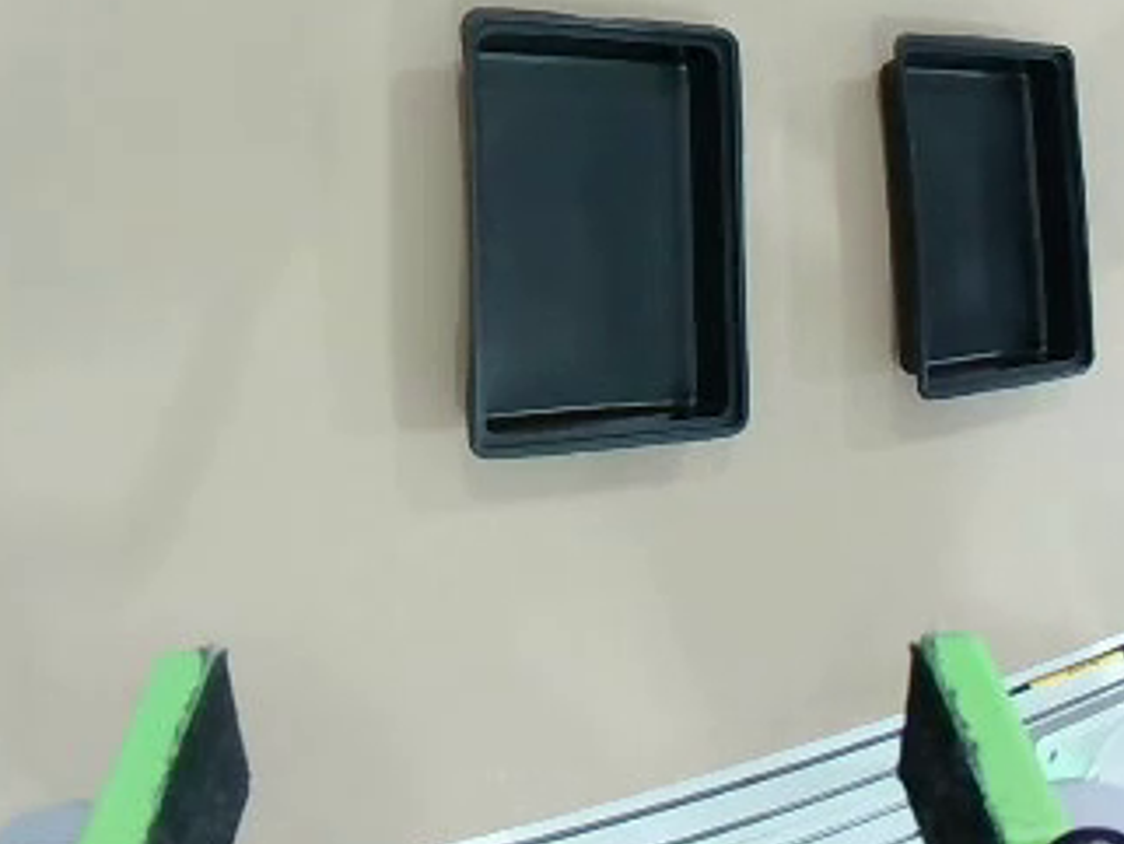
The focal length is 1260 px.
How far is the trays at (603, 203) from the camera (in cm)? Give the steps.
Physical span: about 19.0 cm
Endpoints: (600, 20), (608, 451)
Span in the image = sqrt((608 - 600)^2 + (451 - 20)^2) = 431 px
Depth = focal length * physical span / span in the image = 1260 * 19.0 / 431 = 55.5 cm
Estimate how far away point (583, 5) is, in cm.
57.9
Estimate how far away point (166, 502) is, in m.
0.497
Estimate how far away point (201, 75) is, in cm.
50.2
